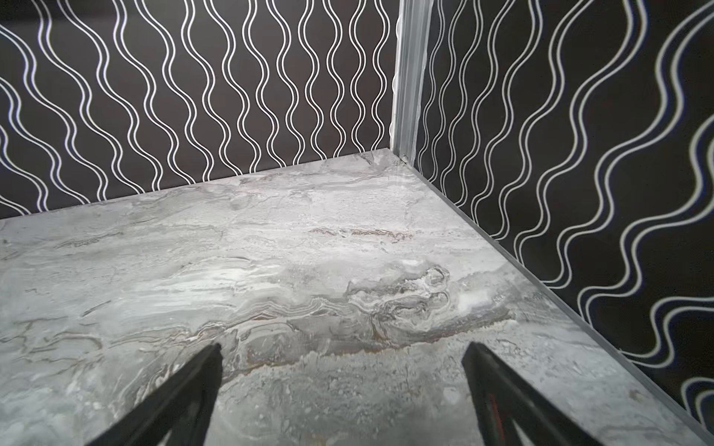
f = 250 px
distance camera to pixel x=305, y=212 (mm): 345
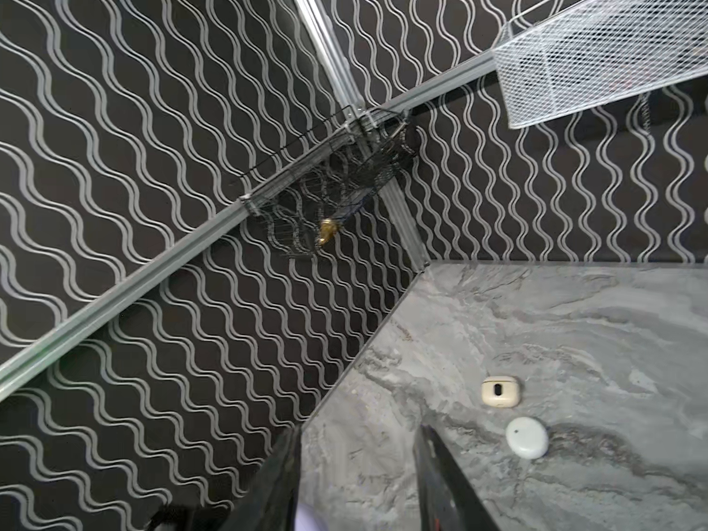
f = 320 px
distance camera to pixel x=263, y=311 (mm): 637
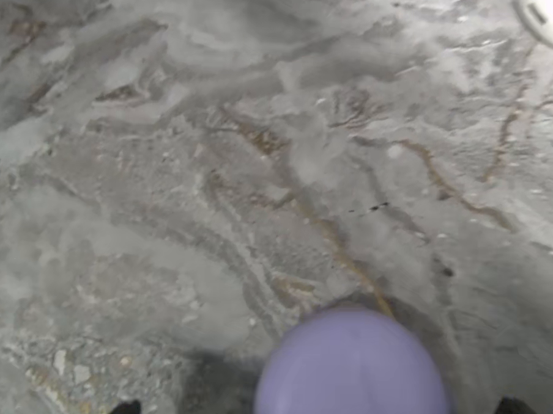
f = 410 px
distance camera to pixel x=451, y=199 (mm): 130
